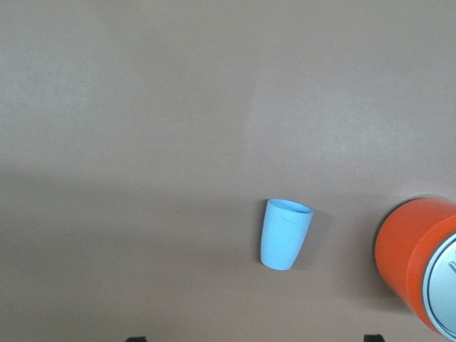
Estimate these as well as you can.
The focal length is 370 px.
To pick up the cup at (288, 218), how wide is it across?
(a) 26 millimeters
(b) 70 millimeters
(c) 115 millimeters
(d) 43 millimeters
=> b
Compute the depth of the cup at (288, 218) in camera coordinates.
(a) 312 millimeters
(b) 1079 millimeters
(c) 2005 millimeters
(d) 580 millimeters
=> d
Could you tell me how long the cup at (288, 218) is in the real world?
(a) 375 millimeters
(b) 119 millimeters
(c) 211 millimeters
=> b
